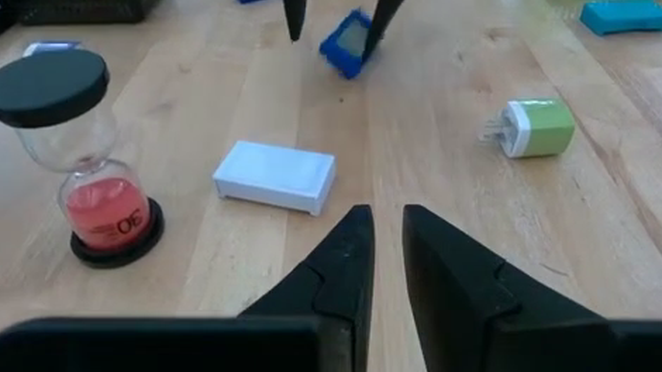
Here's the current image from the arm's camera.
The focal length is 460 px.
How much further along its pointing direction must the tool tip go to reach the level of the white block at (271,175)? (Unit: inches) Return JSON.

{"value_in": 5.2}

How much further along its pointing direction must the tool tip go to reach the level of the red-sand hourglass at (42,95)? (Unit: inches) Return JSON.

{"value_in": 2.7}

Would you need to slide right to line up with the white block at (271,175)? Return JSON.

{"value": false}

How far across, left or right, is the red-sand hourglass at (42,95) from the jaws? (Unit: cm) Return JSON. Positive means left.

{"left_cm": 12.2}

